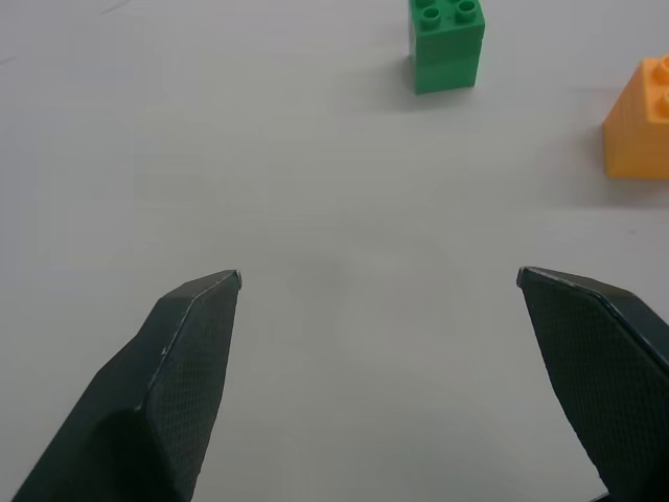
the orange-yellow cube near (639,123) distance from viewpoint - 6 inches
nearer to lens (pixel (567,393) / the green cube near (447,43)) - pixel (567,393)
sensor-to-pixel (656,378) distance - 2 inches
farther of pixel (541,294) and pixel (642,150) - pixel (642,150)
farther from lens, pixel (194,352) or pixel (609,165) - pixel (609,165)
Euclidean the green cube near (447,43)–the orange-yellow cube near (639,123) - 3 inches
